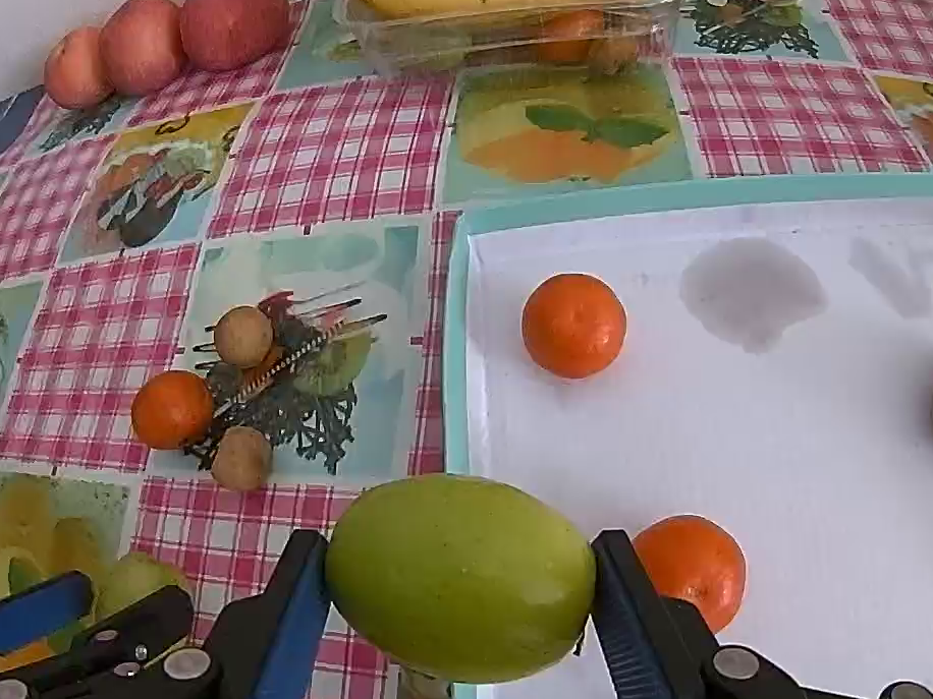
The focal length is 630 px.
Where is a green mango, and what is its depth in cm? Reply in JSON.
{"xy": [464, 578], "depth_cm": 10.0}
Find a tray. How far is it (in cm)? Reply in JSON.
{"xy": [883, 541], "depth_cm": 17.3}
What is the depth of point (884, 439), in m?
0.187
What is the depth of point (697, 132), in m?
0.263
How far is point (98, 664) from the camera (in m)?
0.135
